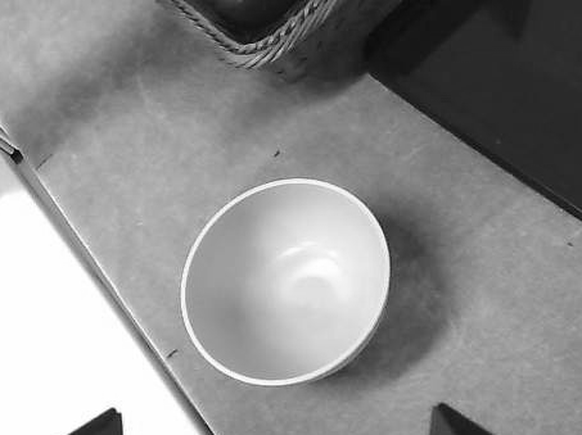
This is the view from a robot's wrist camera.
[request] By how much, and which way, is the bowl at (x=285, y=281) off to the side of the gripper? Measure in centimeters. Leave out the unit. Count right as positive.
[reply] +0.6
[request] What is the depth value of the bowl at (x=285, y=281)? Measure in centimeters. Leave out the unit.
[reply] 37.1
